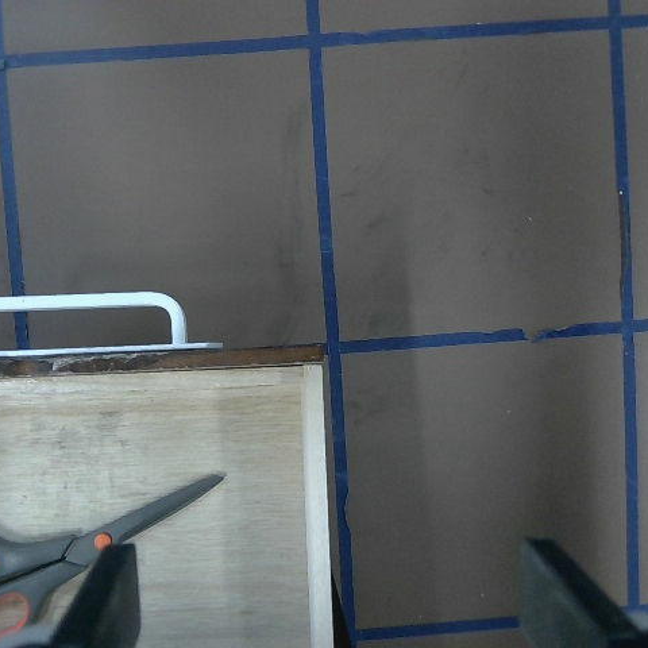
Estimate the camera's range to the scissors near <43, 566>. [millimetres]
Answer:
approx. 376 millimetres
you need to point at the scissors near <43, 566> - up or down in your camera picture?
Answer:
down
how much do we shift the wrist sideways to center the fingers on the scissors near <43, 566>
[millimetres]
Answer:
left: 153 millimetres
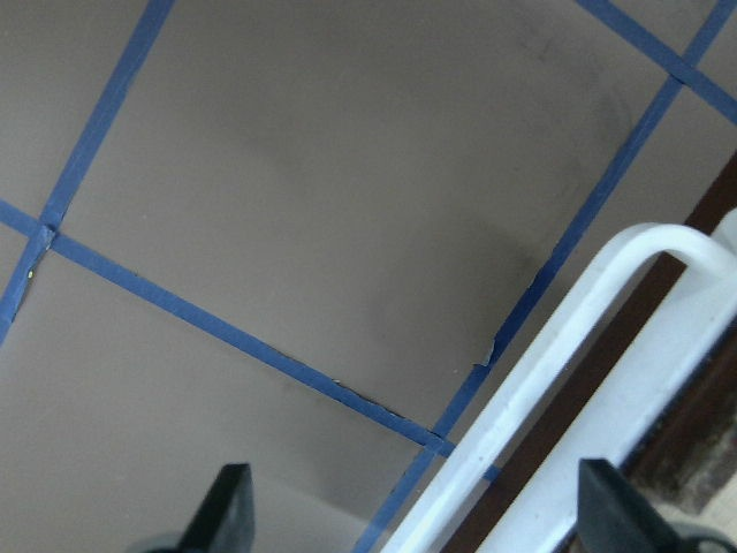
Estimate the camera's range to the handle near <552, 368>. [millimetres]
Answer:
approx. 156 millimetres
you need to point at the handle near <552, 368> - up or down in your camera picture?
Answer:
up
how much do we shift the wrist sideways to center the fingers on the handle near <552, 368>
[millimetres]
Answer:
right: 41 millimetres
